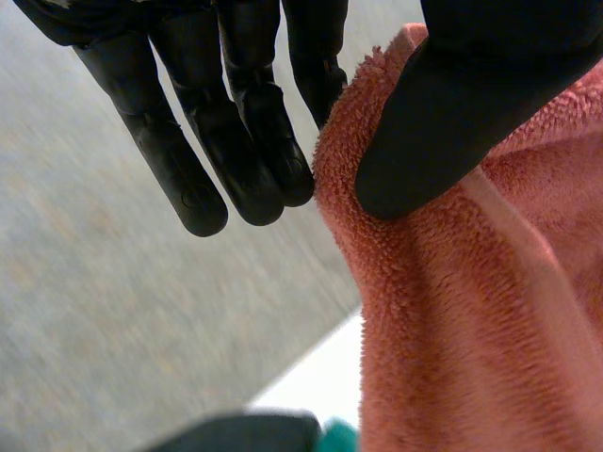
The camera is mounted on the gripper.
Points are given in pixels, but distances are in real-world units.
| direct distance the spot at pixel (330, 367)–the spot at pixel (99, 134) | 53.9 cm |
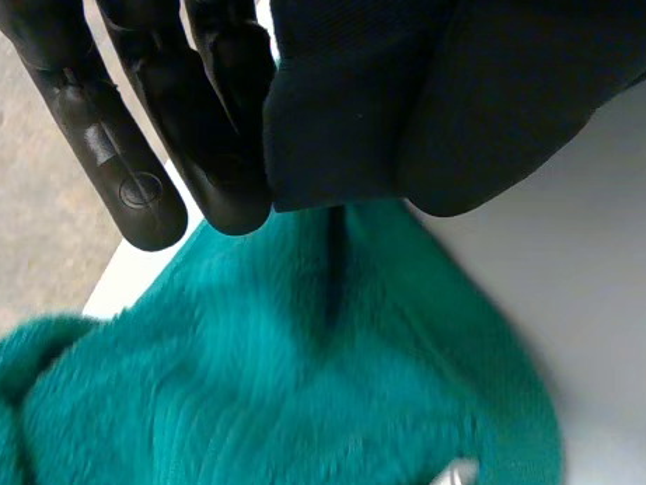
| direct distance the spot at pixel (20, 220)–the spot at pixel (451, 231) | 48.7 cm |
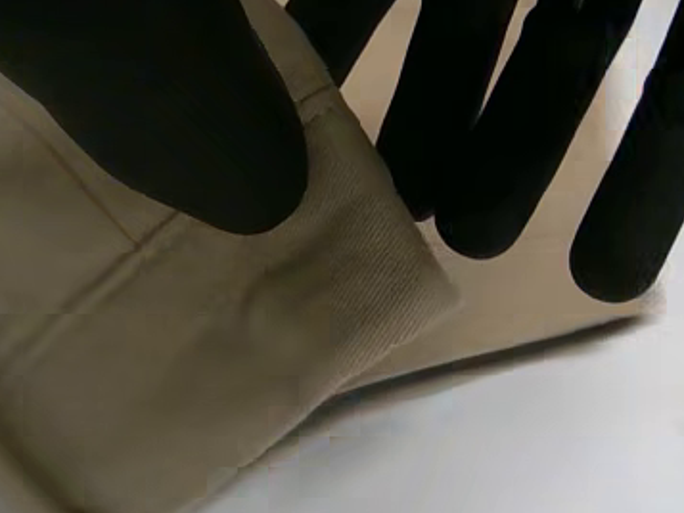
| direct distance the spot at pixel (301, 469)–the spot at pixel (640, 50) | 37.8 cm |
